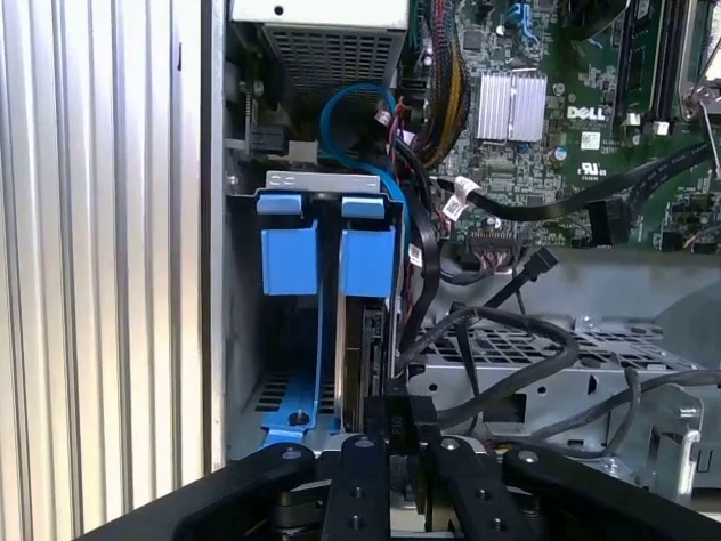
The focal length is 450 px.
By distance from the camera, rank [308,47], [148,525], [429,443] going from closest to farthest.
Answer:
[148,525], [429,443], [308,47]

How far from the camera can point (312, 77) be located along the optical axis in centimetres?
21.5

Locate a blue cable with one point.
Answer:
[342, 110]

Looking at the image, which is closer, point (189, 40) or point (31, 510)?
point (189, 40)

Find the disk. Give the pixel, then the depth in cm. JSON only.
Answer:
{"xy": [367, 344], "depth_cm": 18.8}

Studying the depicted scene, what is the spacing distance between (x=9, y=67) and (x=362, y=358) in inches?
12.73

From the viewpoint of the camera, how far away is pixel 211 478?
10.0 centimetres

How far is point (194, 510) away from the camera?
0.293 feet

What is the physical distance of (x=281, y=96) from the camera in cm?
20.4

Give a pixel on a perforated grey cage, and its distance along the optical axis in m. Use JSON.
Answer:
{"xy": [566, 377], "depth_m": 0.247}

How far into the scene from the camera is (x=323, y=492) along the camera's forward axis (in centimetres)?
10.7

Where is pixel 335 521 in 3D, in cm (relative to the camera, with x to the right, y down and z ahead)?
(-0.5, 4.6, 8.2)

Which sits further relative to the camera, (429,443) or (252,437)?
(252,437)

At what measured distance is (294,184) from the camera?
0.17 metres

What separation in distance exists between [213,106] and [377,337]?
0.352 ft

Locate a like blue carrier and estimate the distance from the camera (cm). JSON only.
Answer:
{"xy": [289, 256], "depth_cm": 17.7}

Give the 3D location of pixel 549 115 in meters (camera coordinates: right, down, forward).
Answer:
(0.128, -0.105, 0.305)

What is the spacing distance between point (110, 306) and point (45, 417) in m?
0.10

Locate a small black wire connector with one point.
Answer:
[394,414]

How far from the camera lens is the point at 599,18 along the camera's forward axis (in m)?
0.25

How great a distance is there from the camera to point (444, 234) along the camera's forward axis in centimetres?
30.8

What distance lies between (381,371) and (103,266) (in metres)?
0.24
